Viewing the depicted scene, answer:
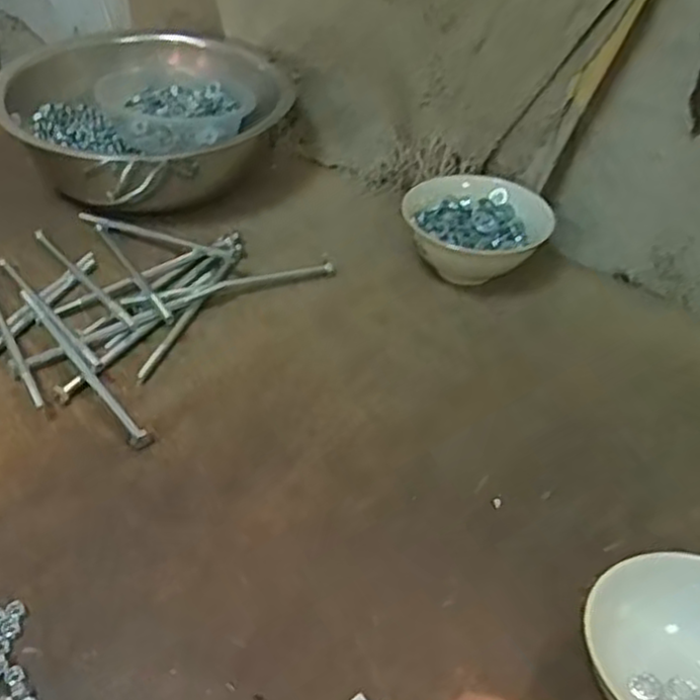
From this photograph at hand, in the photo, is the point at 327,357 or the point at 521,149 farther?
the point at 521,149

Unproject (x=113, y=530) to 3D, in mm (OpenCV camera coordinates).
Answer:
(-177, 136, 530)

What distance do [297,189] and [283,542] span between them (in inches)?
19.88

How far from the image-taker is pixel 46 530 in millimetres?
526

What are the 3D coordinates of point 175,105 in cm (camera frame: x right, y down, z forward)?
(-22.2, -30.5, 94.9)

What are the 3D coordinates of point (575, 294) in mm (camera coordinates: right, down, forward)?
(225, -52, 810)

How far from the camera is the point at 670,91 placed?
2.365 feet

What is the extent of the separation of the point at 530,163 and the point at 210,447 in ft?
1.494

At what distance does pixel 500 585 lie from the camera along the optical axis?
1.747 feet

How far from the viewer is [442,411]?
0.667 m

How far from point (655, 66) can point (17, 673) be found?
70.8 cm

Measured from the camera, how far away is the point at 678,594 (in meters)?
0.496

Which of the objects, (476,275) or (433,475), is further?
(476,275)

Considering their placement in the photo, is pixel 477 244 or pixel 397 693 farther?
pixel 477 244

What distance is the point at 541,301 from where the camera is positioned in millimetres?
790

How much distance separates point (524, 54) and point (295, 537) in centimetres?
51.9

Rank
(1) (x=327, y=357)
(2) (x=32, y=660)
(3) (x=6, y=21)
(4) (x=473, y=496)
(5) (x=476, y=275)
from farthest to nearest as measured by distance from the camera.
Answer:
1. (3) (x=6, y=21)
2. (5) (x=476, y=275)
3. (1) (x=327, y=357)
4. (4) (x=473, y=496)
5. (2) (x=32, y=660)

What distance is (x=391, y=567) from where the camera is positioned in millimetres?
535

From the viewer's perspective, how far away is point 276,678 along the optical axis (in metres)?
0.465

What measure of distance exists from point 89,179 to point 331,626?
0.586 metres

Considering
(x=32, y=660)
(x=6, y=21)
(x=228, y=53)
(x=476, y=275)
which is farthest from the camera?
(x=6, y=21)

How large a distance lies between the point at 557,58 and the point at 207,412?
459 millimetres

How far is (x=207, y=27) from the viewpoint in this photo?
1054mm
